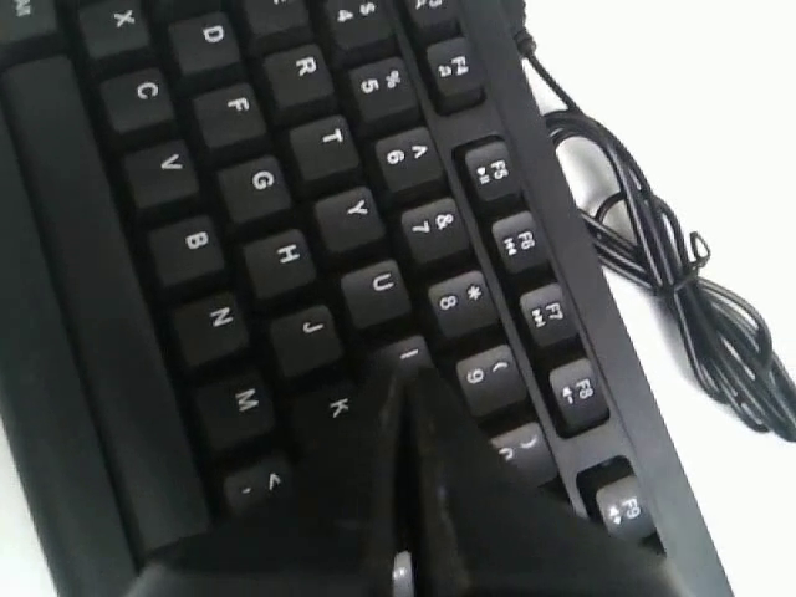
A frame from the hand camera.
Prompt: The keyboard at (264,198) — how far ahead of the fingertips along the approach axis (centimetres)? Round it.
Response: 4

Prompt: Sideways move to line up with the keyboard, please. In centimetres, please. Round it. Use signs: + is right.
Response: -3

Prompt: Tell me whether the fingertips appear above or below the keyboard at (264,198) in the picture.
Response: below

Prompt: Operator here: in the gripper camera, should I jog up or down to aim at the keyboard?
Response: up

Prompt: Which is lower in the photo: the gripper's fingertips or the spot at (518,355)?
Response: the gripper's fingertips

